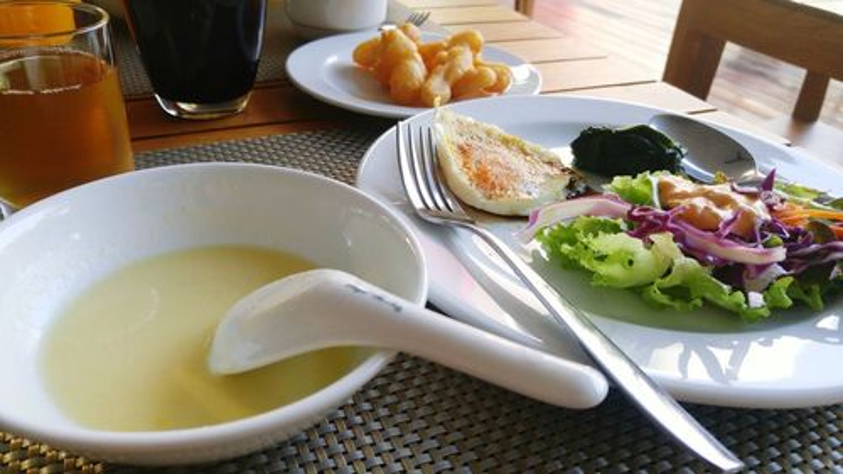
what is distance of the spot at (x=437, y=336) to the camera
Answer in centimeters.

Around 34.9 cm.

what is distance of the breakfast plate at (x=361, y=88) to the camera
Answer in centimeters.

Around 64.0 cm.

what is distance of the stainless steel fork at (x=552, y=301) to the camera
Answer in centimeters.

Around 41.1 cm.

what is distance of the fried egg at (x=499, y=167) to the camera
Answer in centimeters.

Around 53.6 cm.

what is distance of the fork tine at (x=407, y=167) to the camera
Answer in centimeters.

Around 51.2 cm.

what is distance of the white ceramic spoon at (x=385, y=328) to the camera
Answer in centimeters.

Around 35.1 cm.

